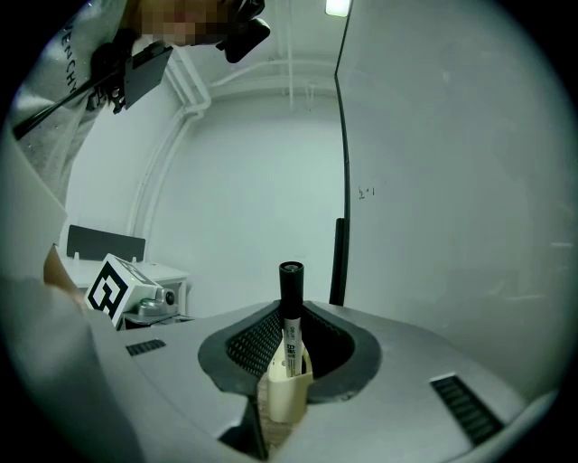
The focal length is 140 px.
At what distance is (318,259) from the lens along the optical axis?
129.3 centimetres

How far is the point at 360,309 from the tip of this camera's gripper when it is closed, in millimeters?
124

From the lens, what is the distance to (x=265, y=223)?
1357mm

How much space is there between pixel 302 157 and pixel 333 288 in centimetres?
154.4

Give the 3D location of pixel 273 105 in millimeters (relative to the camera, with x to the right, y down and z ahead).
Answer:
(-259, -1909, 1628)

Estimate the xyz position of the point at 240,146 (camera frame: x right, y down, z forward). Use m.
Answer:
(-0.631, -1.083, 1.516)

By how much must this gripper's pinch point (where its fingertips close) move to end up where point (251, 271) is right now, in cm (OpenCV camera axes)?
(-38.0, 35.2, 119.8)

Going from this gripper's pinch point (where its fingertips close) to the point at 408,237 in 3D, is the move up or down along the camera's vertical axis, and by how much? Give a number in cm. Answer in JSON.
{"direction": "up", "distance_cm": 4.7}

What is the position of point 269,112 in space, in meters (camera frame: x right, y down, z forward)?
(-0.300, -1.720, 1.601)

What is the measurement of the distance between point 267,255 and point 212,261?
0.620m

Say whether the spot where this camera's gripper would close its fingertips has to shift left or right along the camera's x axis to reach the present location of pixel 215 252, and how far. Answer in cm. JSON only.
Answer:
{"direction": "left", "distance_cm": 79.4}

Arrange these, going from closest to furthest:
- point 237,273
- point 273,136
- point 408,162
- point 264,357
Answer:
point 264,357 < point 408,162 < point 237,273 < point 273,136

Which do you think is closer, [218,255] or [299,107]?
[218,255]

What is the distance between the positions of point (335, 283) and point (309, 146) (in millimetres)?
1678

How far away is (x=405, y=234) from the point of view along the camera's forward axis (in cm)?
10.4

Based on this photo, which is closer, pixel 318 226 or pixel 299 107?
pixel 318 226

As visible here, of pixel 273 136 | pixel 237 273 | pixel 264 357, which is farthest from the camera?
pixel 273 136

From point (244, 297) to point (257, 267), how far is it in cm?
35.2

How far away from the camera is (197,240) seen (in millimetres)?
1369

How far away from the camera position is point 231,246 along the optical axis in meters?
1.343

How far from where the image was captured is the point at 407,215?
103mm

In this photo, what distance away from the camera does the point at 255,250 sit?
1.328 meters

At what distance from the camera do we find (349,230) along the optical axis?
22.7 centimetres

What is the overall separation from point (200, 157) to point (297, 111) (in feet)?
4.921

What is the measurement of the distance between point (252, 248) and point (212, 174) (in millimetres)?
1041
